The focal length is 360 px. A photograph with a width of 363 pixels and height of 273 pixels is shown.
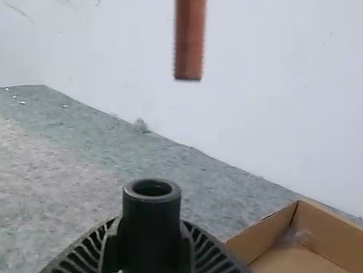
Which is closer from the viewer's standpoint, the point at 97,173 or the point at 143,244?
the point at 143,244

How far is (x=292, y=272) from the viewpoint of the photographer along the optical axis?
11.88 inches

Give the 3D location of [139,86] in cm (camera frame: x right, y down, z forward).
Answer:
(-6.7, -8.0, 56.7)

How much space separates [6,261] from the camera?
0.25 m

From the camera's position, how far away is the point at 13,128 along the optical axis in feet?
1.54

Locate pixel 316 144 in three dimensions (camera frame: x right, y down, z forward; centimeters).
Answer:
(16.5, 1.0, 44.5)

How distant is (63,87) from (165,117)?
229 mm

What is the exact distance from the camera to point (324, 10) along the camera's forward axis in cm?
40.4

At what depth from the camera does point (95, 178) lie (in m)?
0.38

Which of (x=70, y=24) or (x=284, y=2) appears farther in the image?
(x=70, y=24)

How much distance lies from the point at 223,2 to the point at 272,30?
0.243 feet

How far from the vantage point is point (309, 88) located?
43.7 centimetres

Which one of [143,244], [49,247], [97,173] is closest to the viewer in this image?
[143,244]

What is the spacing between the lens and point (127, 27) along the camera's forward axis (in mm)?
556

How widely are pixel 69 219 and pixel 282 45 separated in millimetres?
315

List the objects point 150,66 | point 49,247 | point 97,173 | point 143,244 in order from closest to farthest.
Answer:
point 143,244 → point 49,247 → point 97,173 → point 150,66

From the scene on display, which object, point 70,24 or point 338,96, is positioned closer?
point 338,96

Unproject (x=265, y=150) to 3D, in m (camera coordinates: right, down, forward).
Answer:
(0.112, 0.019, 0.482)

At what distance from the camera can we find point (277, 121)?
1.531ft

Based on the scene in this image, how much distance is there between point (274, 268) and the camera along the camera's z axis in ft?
0.99

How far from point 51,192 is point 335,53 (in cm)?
33.9

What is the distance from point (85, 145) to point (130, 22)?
0.700 feet

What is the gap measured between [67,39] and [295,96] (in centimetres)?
40.6
